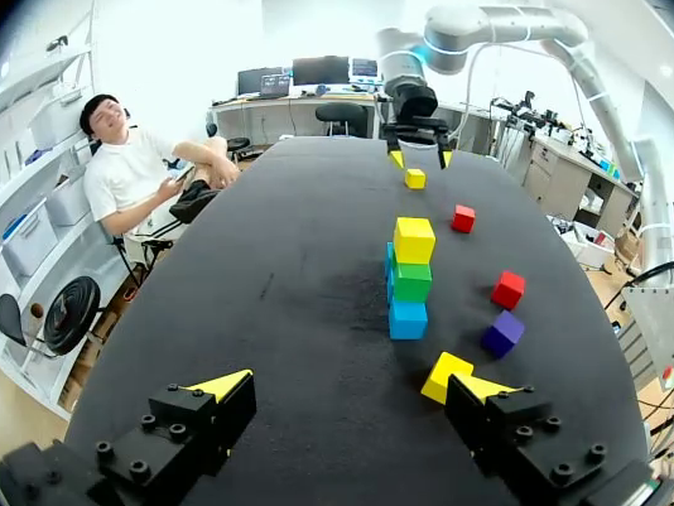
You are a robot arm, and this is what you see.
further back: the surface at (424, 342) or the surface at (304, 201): The surface at (304, 201)
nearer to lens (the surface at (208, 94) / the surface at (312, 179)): The surface at (312, 179)
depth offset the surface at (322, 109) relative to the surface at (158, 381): 139.8 cm
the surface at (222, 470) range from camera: 14.0 cm
